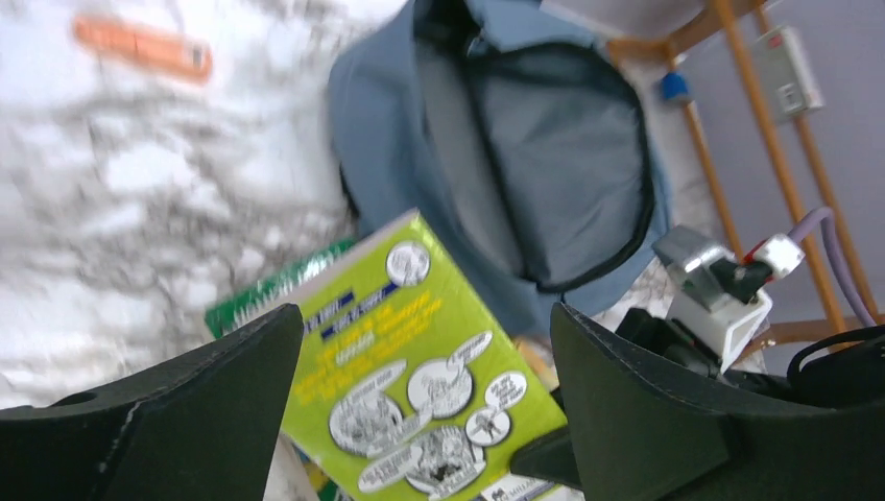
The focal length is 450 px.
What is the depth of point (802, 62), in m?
0.586
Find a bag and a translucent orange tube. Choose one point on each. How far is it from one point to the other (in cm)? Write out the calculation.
Bag: pixel (489, 135), depth ≈ 46.5 cm
Translucent orange tube: pixel (164, 52), depth ≈ 33.6 cm
Gap in the image plane ≈ 25.8 cm
Depth gap = 46.5 − 33.6 = 12.9 cm
Total distance = √(gap in the image plane² + depth gap²) = √(25.8² + 12.9²) = 28.8 cm
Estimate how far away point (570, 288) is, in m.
0.434
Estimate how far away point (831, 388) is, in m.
0.246
